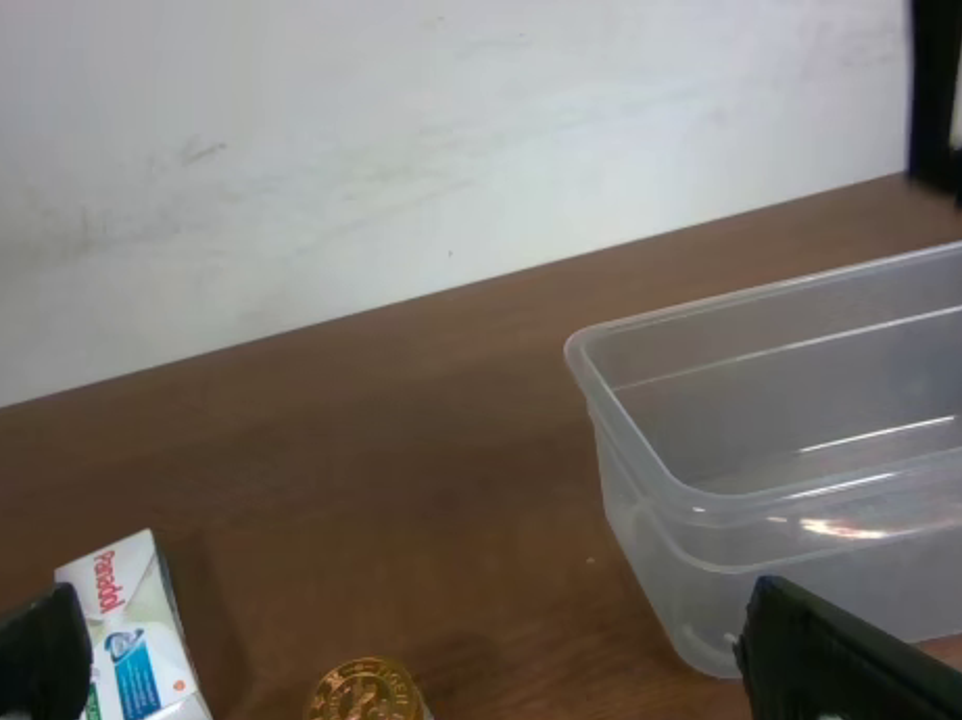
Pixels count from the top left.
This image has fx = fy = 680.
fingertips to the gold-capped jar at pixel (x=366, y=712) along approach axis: 78 millimetres
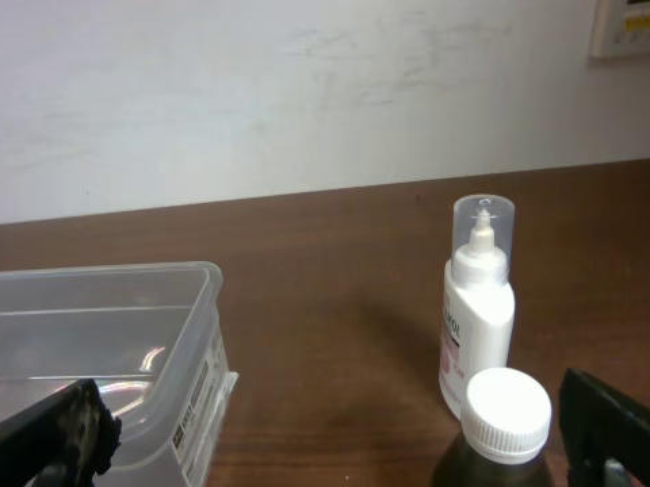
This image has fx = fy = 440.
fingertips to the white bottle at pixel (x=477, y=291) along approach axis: 126 millimetres
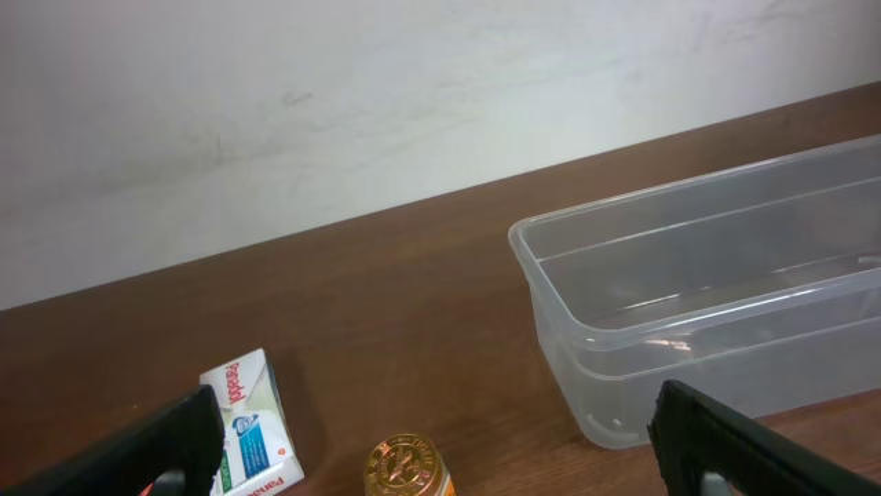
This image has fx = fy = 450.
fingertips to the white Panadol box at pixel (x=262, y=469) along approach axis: 109 millimetres
